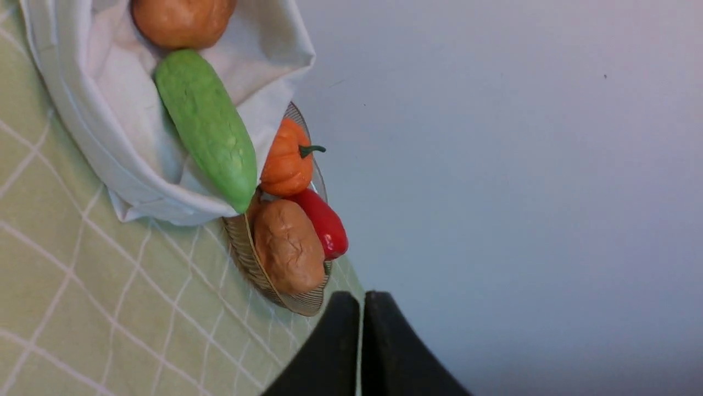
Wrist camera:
Is the matte green ridged vegetable near (206,125) more in the foreground than the spot at (589,205)? Write 1 for yes and 0 for no. 1
Say the depth of the white cloth bag near (109,131). (in inches) Roughly is fine. Roughly 10 inches.
Which is closer to where the photo was taken from, the spot at (428,251) or the spot at (134,231)? The spot at (134,231).
Estimate the camera's range to the brown potato near (182,21). (in inches) Roughly is fine. Roughly 13 inches.
Find the distance between the spot at (448,180) and the camera. (in inches) Roughly is fine. Roughly 28 inches.
please estimate depth for the spot at (632,300)
(in inches) Roughly is fine. Roughly 34 inches.
In the actual world, the spot at (549,109) is how far from the spot at (134,231)? (in inches) Roughly is fine. Roughly 20 inches.
Range to the spot at (549,109)? (in inches) Roughly is fine. Roughly 24 inches.
